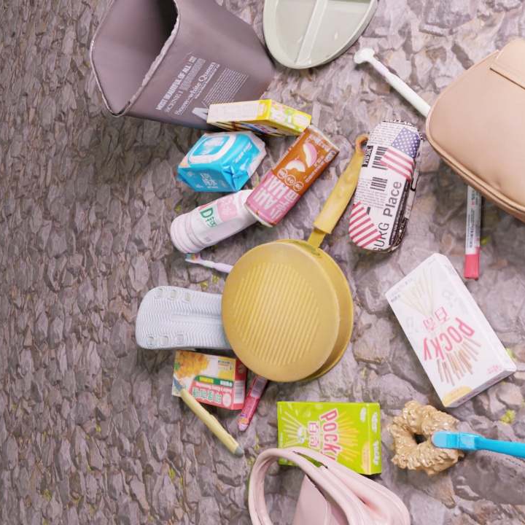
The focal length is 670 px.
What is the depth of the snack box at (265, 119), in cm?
100.3
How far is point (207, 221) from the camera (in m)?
1.021
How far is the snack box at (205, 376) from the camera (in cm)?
106.5
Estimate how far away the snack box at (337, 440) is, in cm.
87.3
